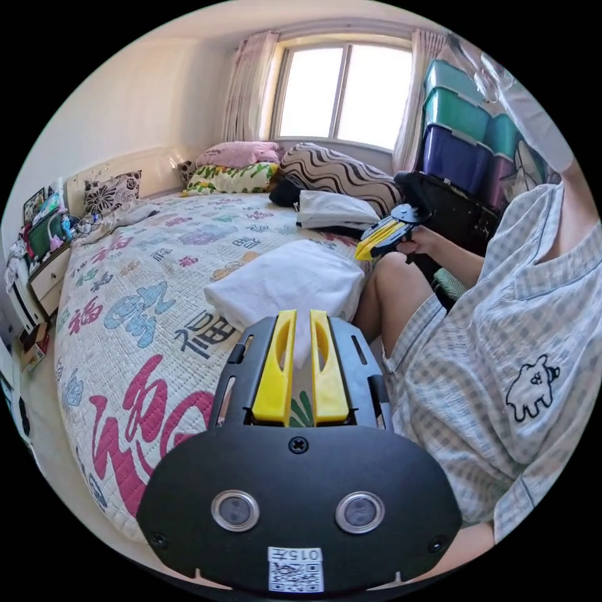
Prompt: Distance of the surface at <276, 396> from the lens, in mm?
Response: About 67 mm.

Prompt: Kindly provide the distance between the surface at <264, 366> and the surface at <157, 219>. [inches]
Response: Estimated: 44 in.

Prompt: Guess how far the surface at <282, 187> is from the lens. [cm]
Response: Depth: 82 cm.

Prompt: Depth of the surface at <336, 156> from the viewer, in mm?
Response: Somewhere near 1035 mm.

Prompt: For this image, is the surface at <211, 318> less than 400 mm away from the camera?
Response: Yep

